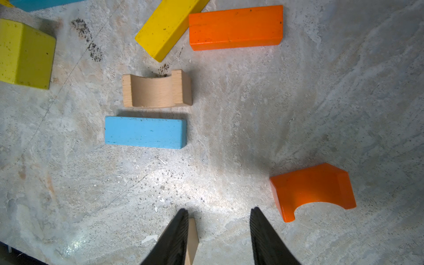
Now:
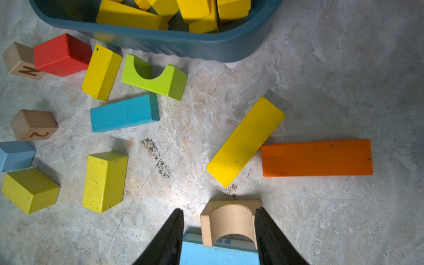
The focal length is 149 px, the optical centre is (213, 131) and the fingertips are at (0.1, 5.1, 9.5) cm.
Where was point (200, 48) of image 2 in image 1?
out of view
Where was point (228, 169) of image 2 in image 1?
[156, 38]
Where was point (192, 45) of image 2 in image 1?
out of view
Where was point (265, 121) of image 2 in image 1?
out of view
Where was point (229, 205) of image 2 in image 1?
[158, 78]
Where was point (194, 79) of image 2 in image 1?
out of view
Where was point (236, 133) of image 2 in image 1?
[165, 0]
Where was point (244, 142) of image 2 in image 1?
[172, 10]
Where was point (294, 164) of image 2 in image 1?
[218, 30]
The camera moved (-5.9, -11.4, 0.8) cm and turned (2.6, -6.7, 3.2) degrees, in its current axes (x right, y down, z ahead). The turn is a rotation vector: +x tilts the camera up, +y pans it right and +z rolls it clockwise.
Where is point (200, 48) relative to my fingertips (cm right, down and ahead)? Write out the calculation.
Match in image 1: out of view, so can't triangulate
Estimated depth ≈ 12.5 cm
Right of the camera ≈ -1.1 cm
Down from the camera ≈ -6.5 cm
From the fingertips = (right, down, depth) - fingertips = (-1.1, -6.5, 12.5) - (0.1, 5.1, 9.5) = (-1.2, -11.6, 3.0) cm
Between the fingers? no
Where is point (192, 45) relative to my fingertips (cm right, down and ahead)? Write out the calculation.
Match in image 1: out of view, so can't triangulate
Estimated depth ≈ 12.3 cm
Right of the camera ≈ -1.8 cm
Down from the camera ≈ -6.6 cm
From the fingertips = (right, down, depth) - fingertips = (-1.8, -6.6, 12.3) - (0.1, 5.1, 9.5) = (-1.9, -11.7, 2.8) cm
Between the fingers? no
